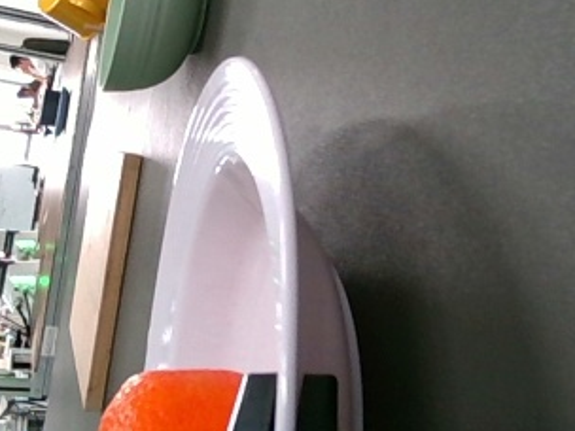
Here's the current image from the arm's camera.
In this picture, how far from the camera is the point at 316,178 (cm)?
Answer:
26.1 cm
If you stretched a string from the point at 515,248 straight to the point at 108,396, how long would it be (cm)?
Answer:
56.0 cm
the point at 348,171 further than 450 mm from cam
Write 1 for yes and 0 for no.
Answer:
0
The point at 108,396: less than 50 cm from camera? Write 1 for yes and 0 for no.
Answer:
0
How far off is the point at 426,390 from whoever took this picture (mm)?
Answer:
175 mm
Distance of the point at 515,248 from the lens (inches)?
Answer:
5.9 in
